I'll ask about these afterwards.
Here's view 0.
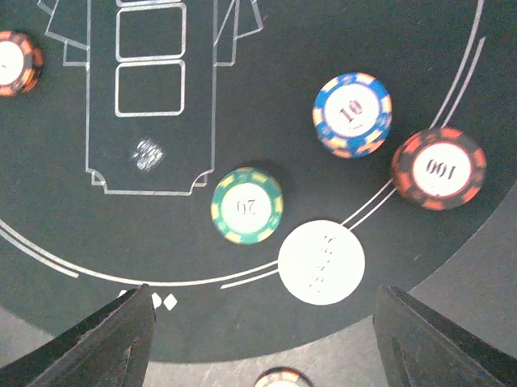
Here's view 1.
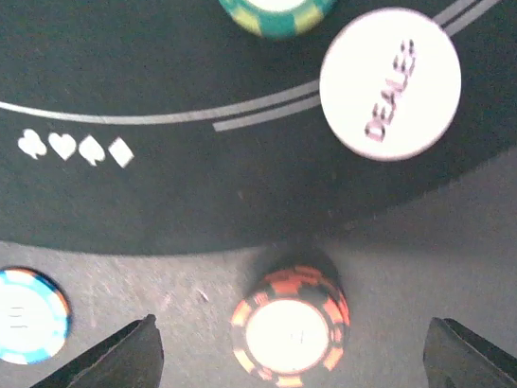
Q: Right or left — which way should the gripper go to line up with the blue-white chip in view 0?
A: right
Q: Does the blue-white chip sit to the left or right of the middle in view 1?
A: left
